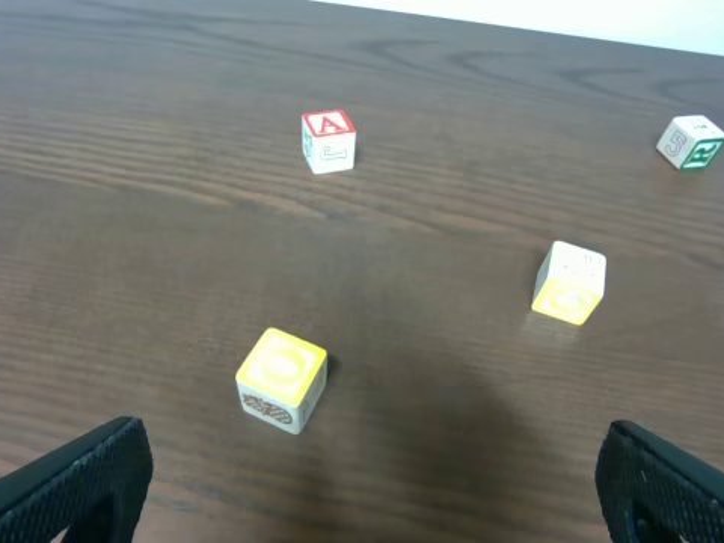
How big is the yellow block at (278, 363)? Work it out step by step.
Actual span: about 2.9 cm
Edges: (252, 350), (311, 380)
Span in the image = sqrt((311 - 252)^2 + (380 - 350)^2) = 66 px
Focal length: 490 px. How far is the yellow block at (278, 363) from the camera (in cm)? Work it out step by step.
Depth = focal length * actual span / span in the image = 490 * 2.9 / 66 = 21.5 cm
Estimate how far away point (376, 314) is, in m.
0.269
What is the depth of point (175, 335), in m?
0.248
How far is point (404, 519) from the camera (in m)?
0.202
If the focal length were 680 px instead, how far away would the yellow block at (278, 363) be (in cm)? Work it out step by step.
Depth = focal length * actual span / span in the image = 680 * 2.9 / 66 = 29.9 cm
